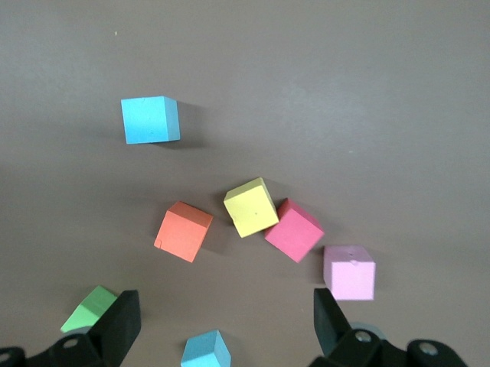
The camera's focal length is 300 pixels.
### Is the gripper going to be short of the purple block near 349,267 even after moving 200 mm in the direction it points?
Yep

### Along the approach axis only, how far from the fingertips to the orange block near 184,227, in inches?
About 10.1 in along the axis.

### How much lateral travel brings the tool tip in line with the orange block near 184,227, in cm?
Just about 7.4 cm to the left.

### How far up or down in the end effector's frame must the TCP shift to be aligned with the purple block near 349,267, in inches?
Shift 3.4 in down.

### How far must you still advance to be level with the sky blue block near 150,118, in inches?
Looks like 9.6 in.

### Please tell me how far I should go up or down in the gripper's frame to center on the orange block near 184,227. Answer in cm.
The gripper should go 3.1 cm down.

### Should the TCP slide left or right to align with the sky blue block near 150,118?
Pretty sure it's left.

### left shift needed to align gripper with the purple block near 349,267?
Nope

